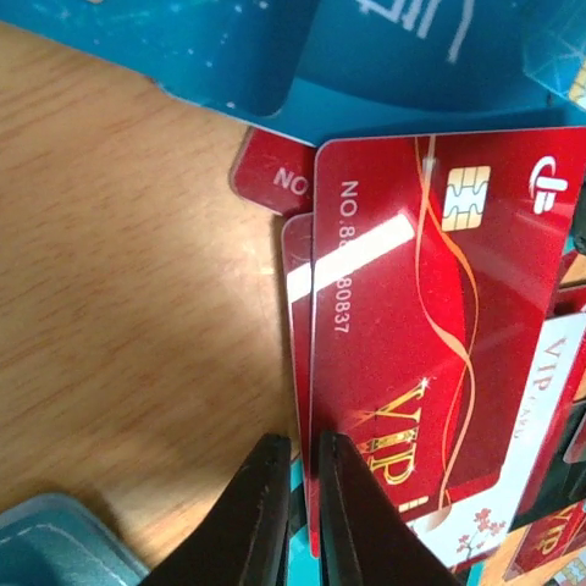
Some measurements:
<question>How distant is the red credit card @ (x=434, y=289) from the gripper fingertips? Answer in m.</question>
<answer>0.042</answer>
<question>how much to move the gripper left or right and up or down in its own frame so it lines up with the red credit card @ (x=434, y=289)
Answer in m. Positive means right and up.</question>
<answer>(0.024, 0.033)</answer>
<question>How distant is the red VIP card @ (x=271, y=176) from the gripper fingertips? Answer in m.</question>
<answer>0.057</answer>
